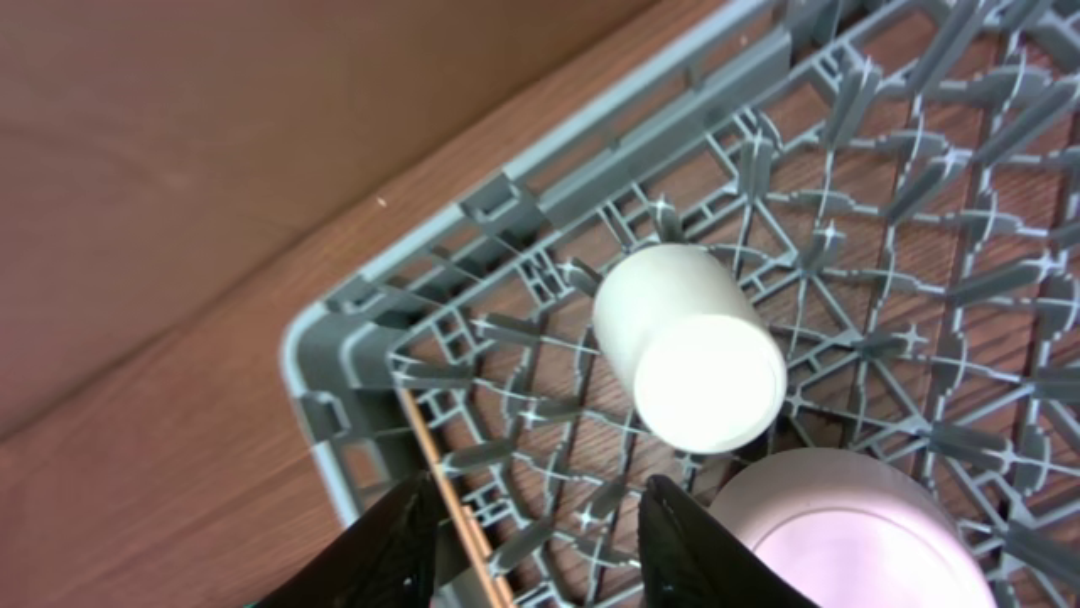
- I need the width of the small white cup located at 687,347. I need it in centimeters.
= 5.5
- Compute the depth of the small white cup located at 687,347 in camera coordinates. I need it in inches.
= 7.7
